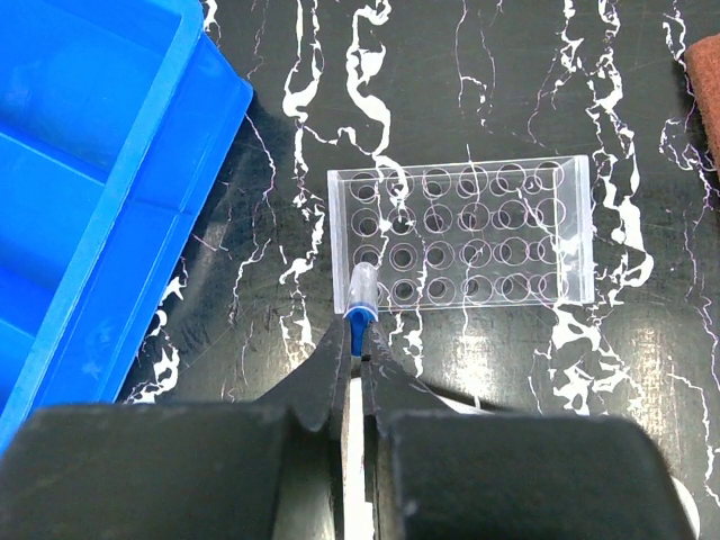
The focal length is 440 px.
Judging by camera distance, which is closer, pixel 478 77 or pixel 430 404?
pixel 430 404

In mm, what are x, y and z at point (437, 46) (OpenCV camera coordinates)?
(45, -135, 257)

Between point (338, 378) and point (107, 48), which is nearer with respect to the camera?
point (338, 378)

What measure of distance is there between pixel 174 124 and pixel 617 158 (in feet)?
0.79

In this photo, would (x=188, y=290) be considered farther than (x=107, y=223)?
Yes

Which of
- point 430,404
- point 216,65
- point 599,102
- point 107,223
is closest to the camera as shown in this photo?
point 430,404

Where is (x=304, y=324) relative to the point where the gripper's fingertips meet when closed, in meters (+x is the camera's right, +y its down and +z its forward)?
(-0.033, 0.011, 0.117)

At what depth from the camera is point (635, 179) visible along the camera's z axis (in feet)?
0.82

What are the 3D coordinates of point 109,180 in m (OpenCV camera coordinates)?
(-0.106, -0.039, 0.183)

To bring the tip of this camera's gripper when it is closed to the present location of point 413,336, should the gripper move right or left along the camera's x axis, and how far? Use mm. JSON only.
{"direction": "right", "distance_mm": 33}

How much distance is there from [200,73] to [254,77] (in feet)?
0.22

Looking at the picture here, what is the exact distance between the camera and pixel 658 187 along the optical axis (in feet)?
0.82

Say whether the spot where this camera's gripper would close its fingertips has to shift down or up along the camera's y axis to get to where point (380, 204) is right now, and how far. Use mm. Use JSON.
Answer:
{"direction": "up", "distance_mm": 61}

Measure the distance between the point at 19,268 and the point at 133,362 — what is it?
9.4 centimetres

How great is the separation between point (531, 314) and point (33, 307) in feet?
0.93

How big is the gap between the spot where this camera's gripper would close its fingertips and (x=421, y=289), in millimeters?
117

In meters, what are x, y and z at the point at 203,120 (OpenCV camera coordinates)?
(-0.083, -0.080, 0.228)

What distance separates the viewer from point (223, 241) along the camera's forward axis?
0.881ft

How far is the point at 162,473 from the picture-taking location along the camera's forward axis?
1.24 inches

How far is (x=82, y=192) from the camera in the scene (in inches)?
10.57

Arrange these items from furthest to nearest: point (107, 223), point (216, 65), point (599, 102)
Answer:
point (599, 102) → point (216, 65) → point (107, 223)

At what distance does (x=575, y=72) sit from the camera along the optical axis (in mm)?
252

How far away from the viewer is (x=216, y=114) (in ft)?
0.78

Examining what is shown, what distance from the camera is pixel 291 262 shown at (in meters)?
0.27

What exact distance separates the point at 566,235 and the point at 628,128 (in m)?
0.07

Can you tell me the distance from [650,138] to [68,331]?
1.047 feet

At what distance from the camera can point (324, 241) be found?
0.866ft
